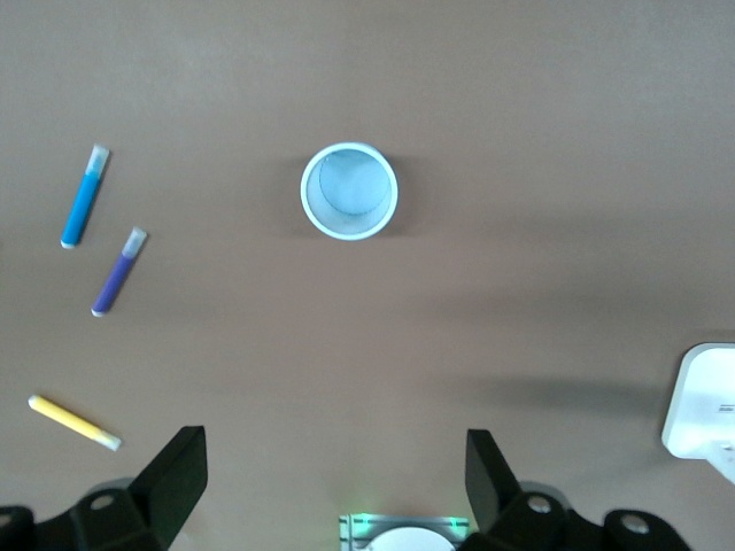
Give the range difference of the spot at (656, 474) relative to the spot at (504, 194). (in meters) Number only. 0.120
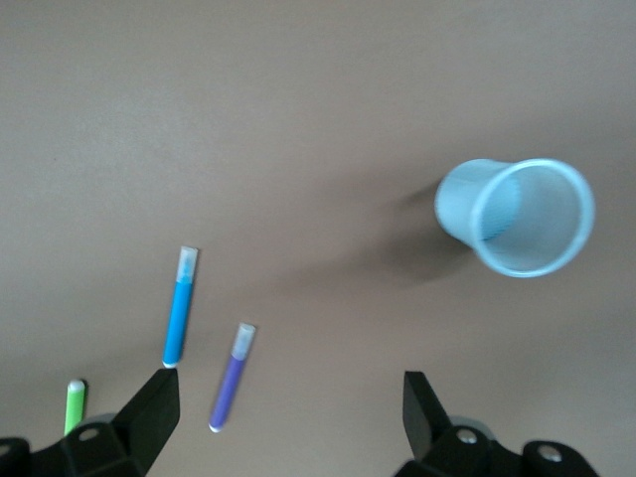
Give the range difference of the spot at (198, 347) relative to the spot at (190, 77). (in meters) Number only. 0.066
